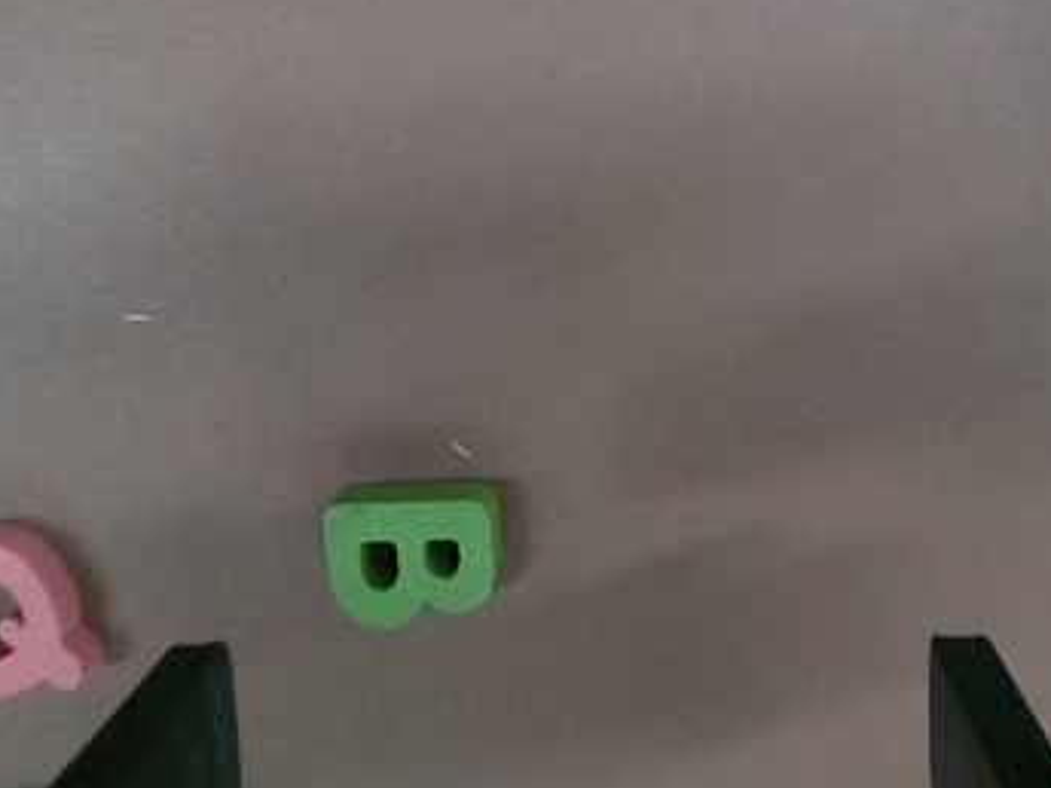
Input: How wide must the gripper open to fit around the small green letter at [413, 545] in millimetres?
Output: 32 mm
